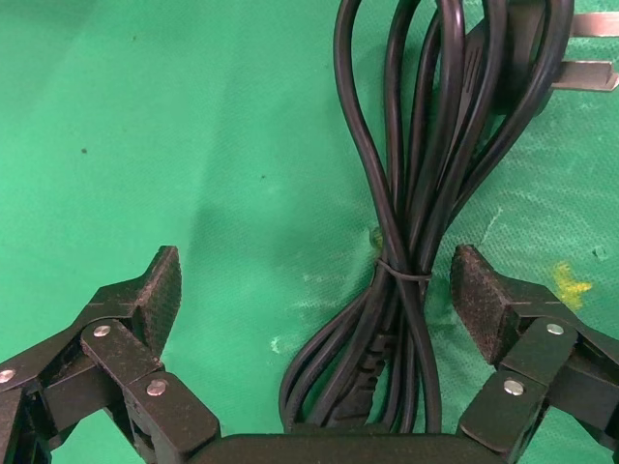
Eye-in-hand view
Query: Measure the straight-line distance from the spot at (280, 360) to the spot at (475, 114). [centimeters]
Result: 12 centimeters
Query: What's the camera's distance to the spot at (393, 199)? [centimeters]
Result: 15 centimeters
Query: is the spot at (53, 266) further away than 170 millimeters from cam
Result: Yes
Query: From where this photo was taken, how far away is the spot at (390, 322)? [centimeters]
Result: 15 centimeters
